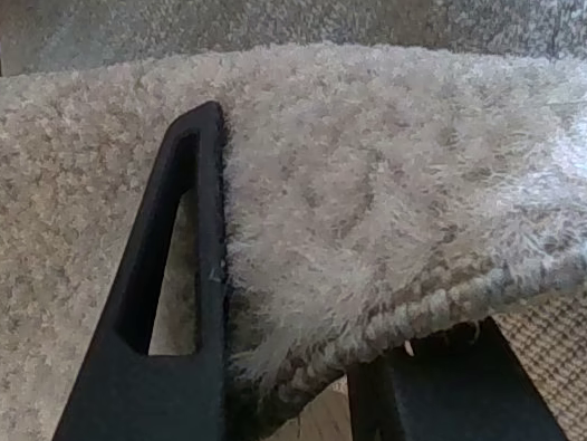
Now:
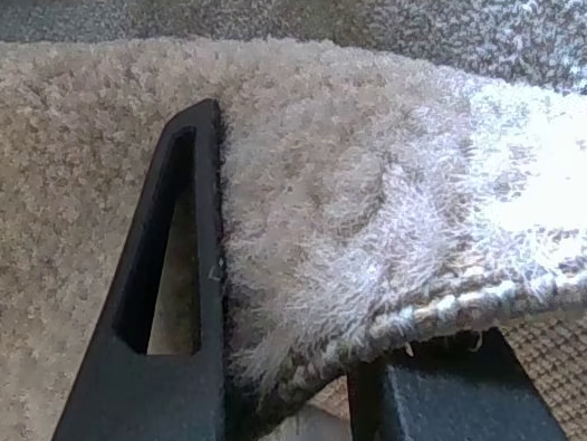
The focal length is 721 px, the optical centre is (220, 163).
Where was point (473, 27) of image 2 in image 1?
out of view
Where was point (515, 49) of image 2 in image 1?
out of view
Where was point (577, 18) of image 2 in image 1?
out of view
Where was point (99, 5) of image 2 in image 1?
out of view
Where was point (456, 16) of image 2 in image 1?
out of view
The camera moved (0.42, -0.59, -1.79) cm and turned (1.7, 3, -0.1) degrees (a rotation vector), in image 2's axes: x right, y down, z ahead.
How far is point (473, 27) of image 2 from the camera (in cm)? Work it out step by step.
Match in image 1: out of view, so can't triangulate
Estimated depth ~ 23.5 cm
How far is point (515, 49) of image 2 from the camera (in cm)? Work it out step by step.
Match in image 1: out of view, so can't triangulate
Estimated depth ~ 22.5 cm
